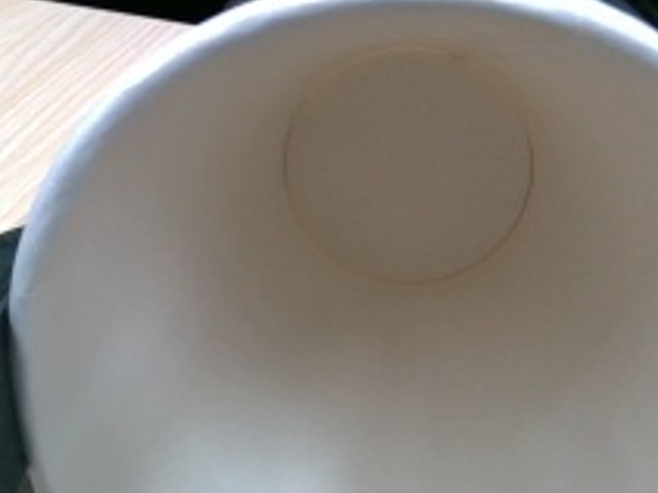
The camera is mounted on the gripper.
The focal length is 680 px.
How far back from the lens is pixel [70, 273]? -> 2.9 inches, roughly.
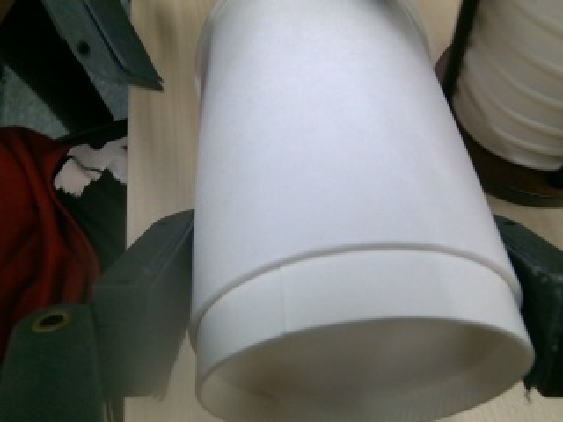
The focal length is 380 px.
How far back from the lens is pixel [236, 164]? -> 2.8 inches, roughly.
